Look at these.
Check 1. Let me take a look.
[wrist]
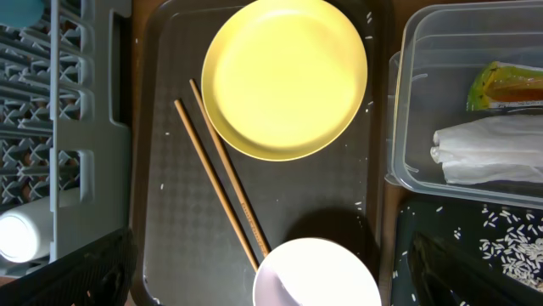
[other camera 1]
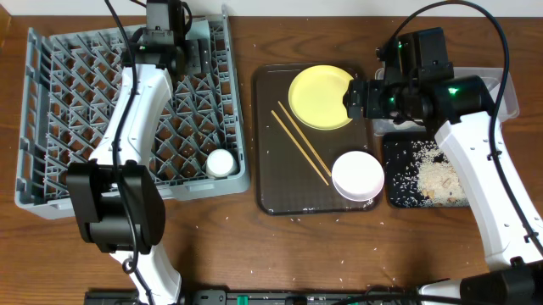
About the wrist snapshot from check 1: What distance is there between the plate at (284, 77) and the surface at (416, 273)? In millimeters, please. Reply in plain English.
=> The direct distance between the plate at (284, 77) and the surface at (416, 273) works out to 262 mm.
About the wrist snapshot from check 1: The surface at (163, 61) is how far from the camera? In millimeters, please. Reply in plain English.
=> The estimated depth of the surface at (163, 61) from the camera is 362 mm.
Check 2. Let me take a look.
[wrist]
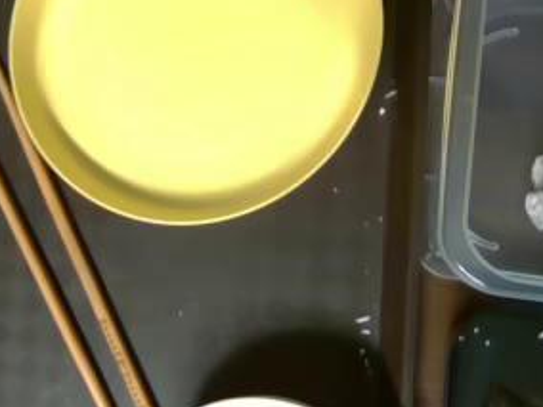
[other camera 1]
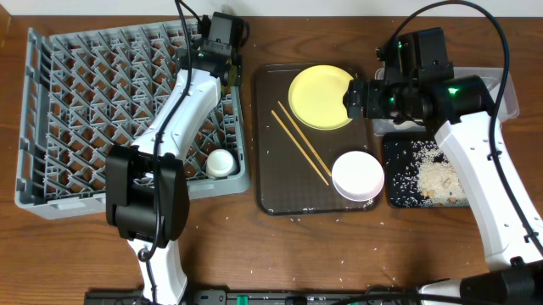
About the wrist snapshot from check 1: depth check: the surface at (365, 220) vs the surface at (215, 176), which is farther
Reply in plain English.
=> Of the surface at (365, 220) and the surface at (215, 176), the one with the larger depth is the surface at (215, 176).
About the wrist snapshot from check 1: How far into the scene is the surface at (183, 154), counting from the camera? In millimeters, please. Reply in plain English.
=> The surface at (183, 154) has a depth from the camera of 348 mm.
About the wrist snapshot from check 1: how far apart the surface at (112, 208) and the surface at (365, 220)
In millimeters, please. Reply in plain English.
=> A string stretched from the surface at (112, 208) to the surface at (365, 220) would measure 324 mm.
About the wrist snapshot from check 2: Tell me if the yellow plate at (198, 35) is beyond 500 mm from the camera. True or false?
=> false
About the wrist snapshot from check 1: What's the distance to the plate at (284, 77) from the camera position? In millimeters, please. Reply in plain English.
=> The scene depth at the plate at (284, 77) is 318 mm.
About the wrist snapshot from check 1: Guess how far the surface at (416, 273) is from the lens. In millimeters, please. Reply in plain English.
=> Seen from the camera, the surface at (416, 273) lies at a depth of 90 mm.
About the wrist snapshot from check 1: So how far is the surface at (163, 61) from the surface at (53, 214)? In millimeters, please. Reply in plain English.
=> The surface at (163, 61) and the surface at (53, 214) are 229 mm apart.
